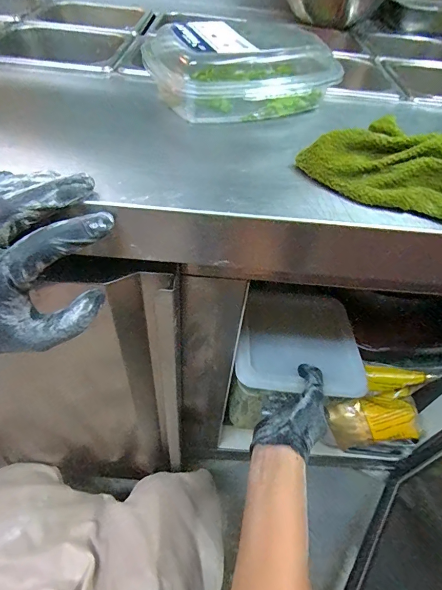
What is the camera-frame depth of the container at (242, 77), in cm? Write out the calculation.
Edges: (143, 66), (342, 67)
Physical size parallel to the image plane: about 20.7 cm
Size in pixels = sqrt((342 - 143)^2 + (67 - 66)^2) = 199 px
Focal length: about 350 px
Depth = focal length * physical size / size in pixels = 350 * 20.7 / 199 = 36.4 cm
